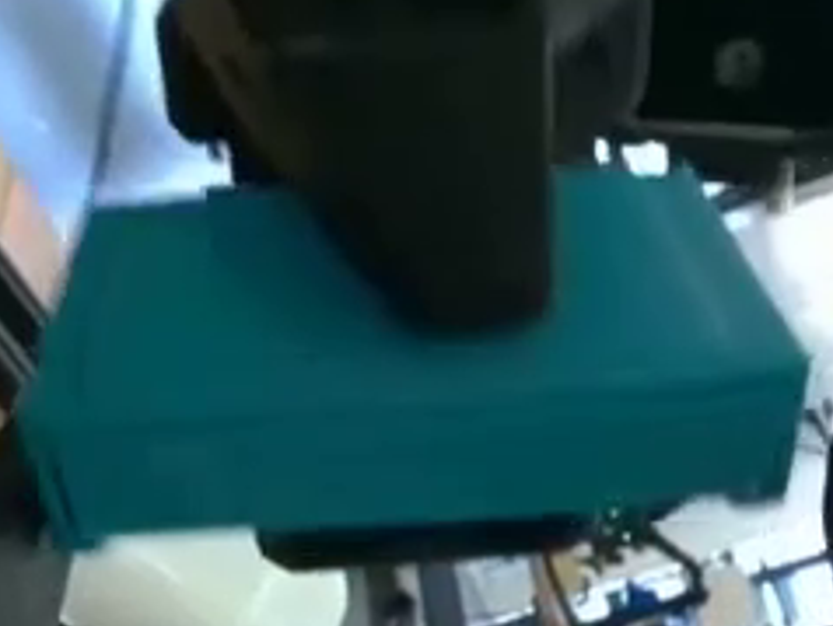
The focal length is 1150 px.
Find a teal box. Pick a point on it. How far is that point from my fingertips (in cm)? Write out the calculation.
Where the fingertips would meet: at (479, 496), depth ≈ 10.9 cm
Teal box: at (239, 403), depth ≈ 9.2 cm
Ahead = object depth - fingertip depth = 9.2 - 10.9 = -1.7 cm
Right of the fingertips ≈ -2.1 cm
Down from the fingertips ≈ -1.0 cm
Distance = sqrt(ahead^2 + right^2 + down^2) = sqrt((-1.7)^2 + (-2.1)^2 + (-1.0)^2) = 2.9 cm
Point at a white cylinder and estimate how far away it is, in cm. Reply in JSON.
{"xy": [183, 589], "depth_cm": 45.8}
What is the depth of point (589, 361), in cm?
9.4
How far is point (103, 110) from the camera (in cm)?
323.2
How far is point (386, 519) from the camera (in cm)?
9.8
